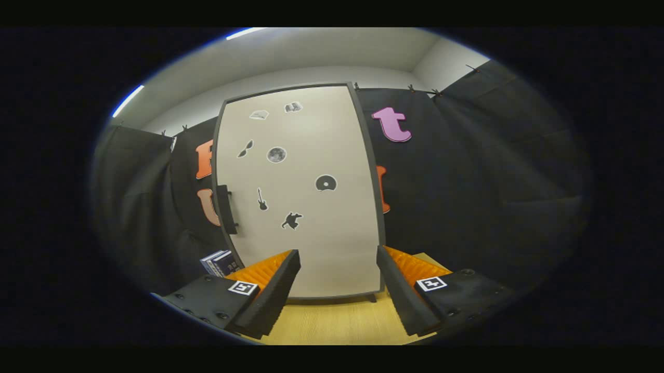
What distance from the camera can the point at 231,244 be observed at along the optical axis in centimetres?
35.6

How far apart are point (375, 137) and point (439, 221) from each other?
70.5 cm

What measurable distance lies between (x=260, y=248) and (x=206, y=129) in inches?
46.89

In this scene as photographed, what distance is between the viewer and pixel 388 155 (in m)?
0.907

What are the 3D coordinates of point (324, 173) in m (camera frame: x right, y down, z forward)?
(-0.016, -0.033, 0.362)

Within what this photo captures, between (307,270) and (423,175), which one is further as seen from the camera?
(423,175)

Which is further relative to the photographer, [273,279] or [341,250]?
[341,250]

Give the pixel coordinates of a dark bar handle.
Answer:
(226,209)

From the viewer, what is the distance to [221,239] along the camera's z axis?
92.1 centimetres

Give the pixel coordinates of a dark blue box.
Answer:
(220, 263)

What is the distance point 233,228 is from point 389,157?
2.771 feet

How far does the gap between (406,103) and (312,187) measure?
38.46 inches

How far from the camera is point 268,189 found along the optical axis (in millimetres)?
360

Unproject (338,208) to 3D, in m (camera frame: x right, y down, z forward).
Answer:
(0.013, 0.053, 0.363)

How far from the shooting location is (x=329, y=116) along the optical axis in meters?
0.361

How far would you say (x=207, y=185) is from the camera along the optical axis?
942 mm

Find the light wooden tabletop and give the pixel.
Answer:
[338, 321]

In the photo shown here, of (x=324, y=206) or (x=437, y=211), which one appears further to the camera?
(x=437, y=211)

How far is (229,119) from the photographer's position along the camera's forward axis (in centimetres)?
35.8

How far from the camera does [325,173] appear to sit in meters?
0.362
